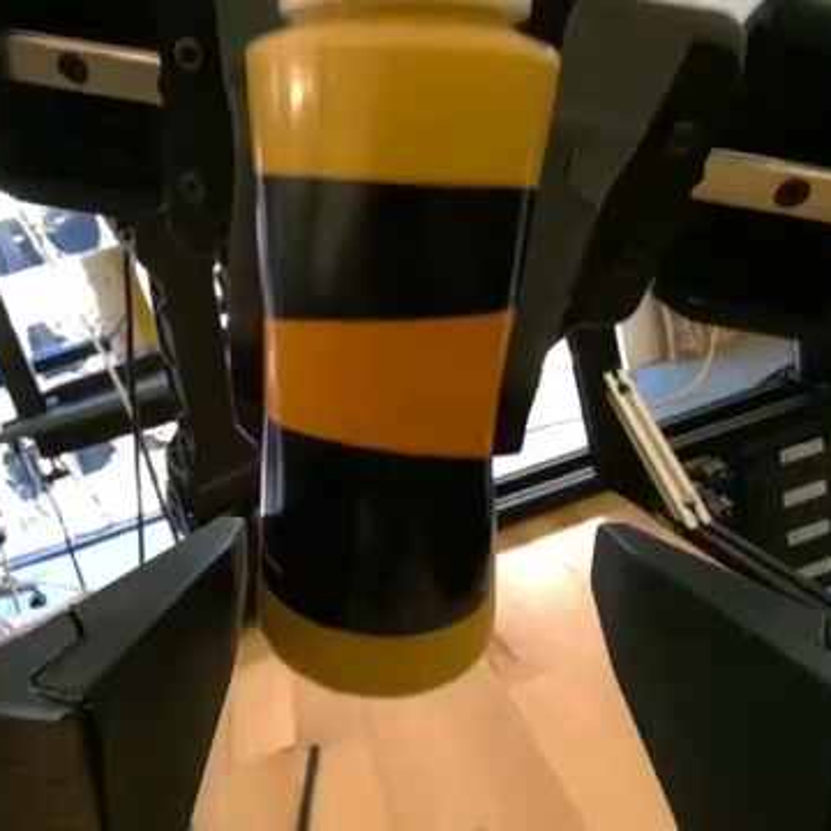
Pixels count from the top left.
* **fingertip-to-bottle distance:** 6.5 cm
